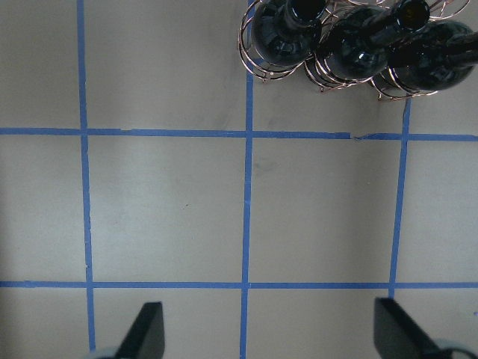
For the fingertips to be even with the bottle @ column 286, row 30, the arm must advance 0.18 metres.
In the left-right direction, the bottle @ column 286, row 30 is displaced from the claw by 0.03 metres to the right.
